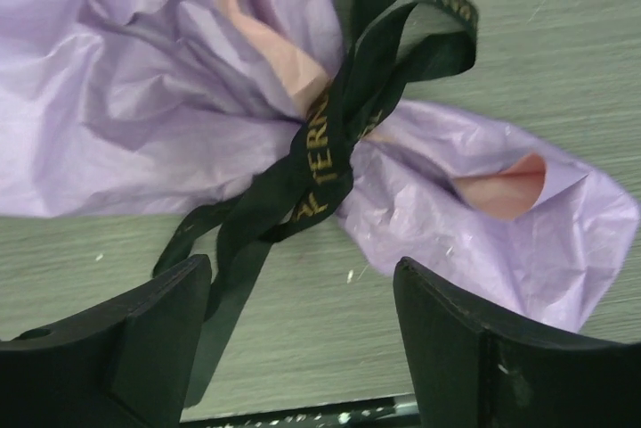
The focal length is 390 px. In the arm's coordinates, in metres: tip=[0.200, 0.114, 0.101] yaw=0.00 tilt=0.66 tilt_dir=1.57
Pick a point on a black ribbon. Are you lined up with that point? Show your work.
Black ribbon: at (302, 187)
Where the gripper would land, going straight down: (300, 239)
Gap right in the picture ≈ 0.001 m
Gap up in the picture ≈ 0.026 m
Picture right, in the arm's axes = (cos(yaw), sin(yaw)) = (cos(0.00), sin(0.00)) = (1.000, 0.000)
Picture up, in the arm's axes = (-sin(yaw), cos(yaw)) = (0.000, 1.000)
Move = gap right · picture right + gap up · picture up = 0.001 · (1.000, 0.000) + 0.026 · (0.000, 1.000) = (0.001, 0.026) m
Goal = tip + move = (0.200, 0.114) + (0.001, 0.026) = (0.201, 0.140) m
Length of the move = √(0.001² + 0.026²) = 0.026 m
Lined up (within 0.02 m)? 0.026 ≥ 0.02, so no
